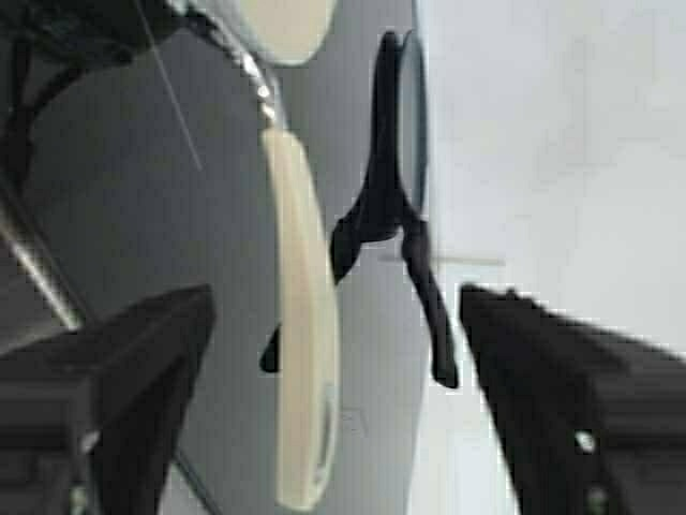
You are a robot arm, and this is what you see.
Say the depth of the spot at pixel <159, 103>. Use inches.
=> 8.6
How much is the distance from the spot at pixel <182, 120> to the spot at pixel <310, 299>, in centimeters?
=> 9.4
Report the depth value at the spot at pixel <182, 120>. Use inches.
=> 9.2
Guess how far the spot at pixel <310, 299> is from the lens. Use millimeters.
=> 173
